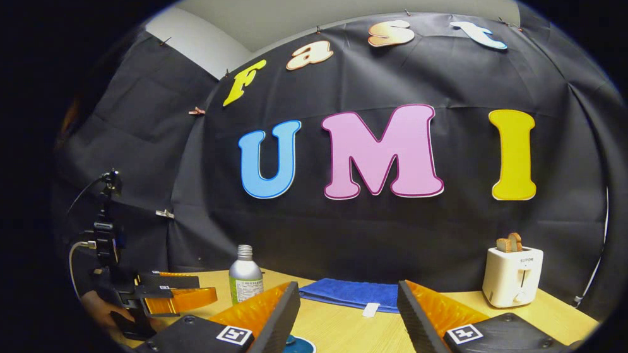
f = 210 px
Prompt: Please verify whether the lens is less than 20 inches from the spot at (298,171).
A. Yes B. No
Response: B.

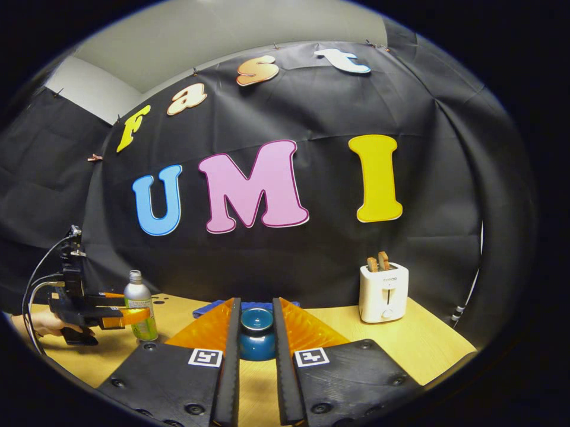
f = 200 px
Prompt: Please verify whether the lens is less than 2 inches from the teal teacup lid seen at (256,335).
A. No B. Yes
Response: A.

